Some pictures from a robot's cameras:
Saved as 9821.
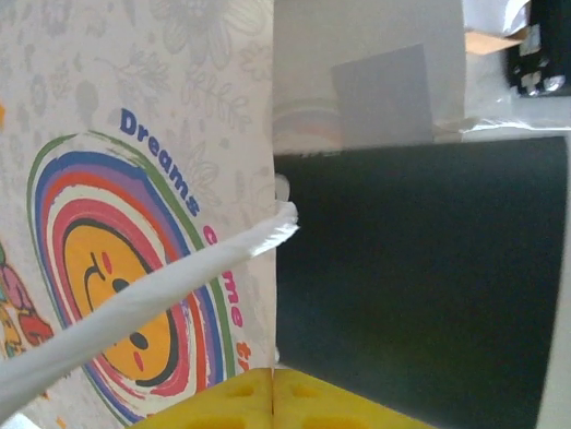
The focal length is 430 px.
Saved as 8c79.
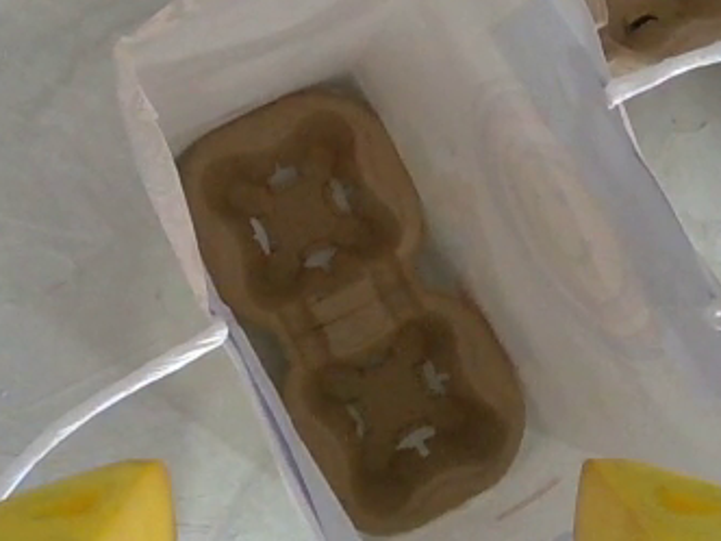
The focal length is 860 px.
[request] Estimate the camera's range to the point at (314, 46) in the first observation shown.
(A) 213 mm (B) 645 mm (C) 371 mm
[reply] C
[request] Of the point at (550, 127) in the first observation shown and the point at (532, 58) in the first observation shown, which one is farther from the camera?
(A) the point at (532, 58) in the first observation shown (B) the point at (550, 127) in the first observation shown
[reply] B
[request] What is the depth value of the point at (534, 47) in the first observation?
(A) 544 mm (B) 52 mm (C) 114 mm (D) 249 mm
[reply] A
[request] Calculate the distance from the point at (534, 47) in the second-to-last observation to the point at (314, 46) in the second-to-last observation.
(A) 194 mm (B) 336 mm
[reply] B
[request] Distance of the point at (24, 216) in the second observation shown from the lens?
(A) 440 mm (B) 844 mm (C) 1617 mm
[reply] A
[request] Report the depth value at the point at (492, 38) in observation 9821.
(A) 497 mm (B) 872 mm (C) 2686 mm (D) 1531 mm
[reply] A
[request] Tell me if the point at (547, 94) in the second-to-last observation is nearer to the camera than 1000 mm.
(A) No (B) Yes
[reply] B
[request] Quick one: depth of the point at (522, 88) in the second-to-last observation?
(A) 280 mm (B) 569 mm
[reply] B
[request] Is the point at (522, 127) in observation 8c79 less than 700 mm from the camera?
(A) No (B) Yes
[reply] B
